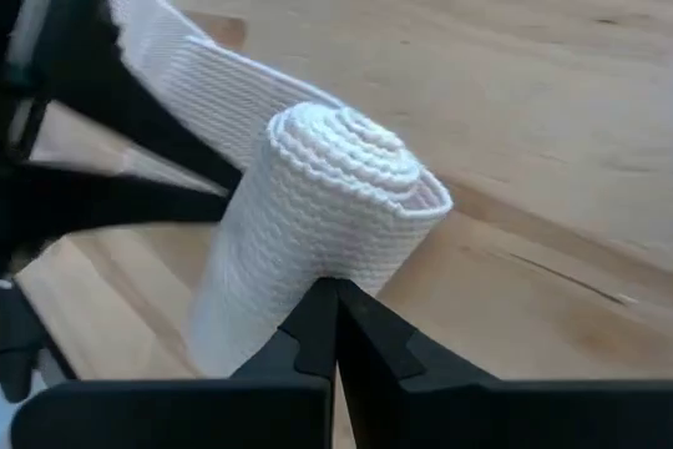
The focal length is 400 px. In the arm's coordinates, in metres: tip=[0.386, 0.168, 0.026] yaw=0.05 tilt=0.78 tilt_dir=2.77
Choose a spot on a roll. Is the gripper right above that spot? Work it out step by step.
Roll: pixel (338, 205)
Going straight down, the gripper lands at: (399, 276)
Error right in the picture ≈ 0.008 m, ignoring height (the point only appears left of the landing spot because of the viewpoint)
Error up in the picture ≈ 0.025 m
Picture right, in the arm's axes = (cos(yaw), sin(yaw)) = (cos(0.05), sin(0.05)) = (0.999, 0.050)
Picture up, in the arm's axes = (-sin(yaw), cos(yaw)) = (-0.050, 0.999)
Move = error right * picture right + error up * picture up = 0.008 * (0.999, 0.050) + 0.025 * (-0.050, 0.999) = (0.007, 0.025) m
Goal = tip + move = (0.386, 0.168) + (0.007, 0.025) = (0.393, 0.193) m
Distance to move = sqrt(0.007^2 + 0.025^2) = 0.026 m
Lined up (within 0.02 m)? 0.026 >= 0.02, so no
